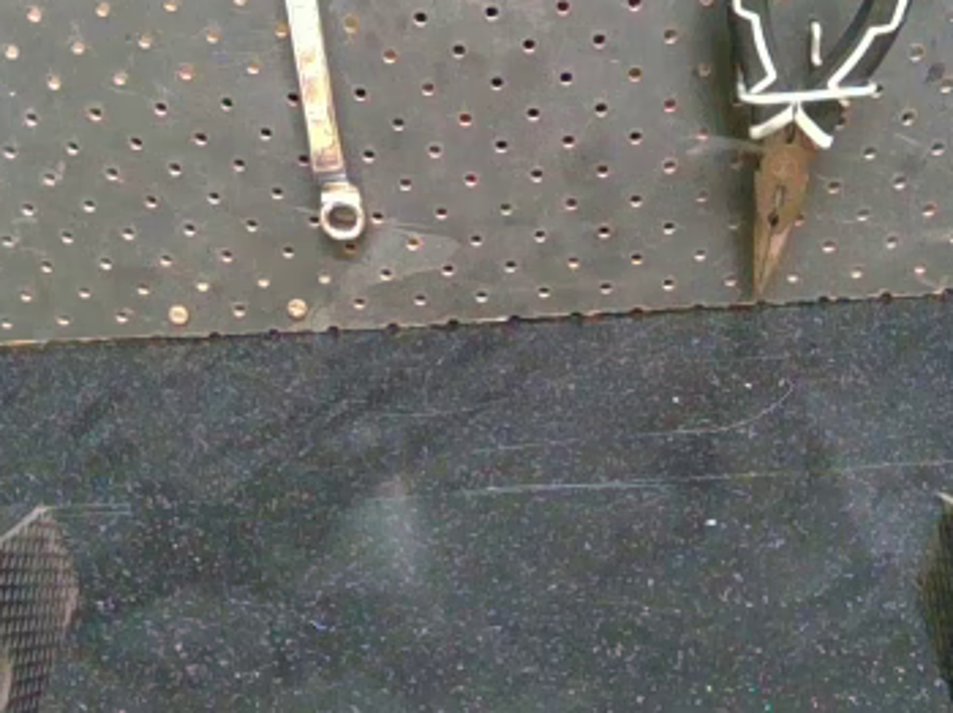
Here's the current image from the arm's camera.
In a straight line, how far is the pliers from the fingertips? 0.277m.
